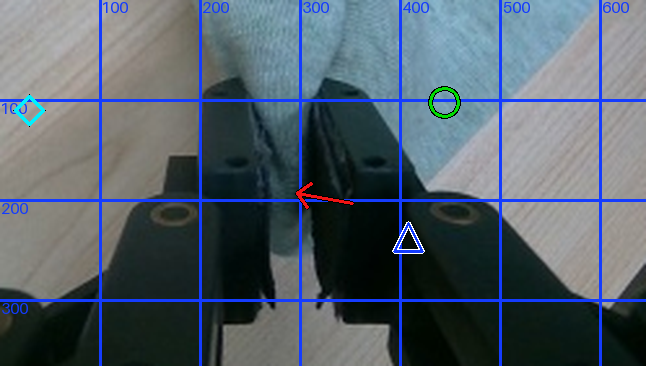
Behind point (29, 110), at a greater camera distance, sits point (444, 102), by one inch.
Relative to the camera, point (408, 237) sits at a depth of three inches.
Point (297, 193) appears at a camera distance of four inches.
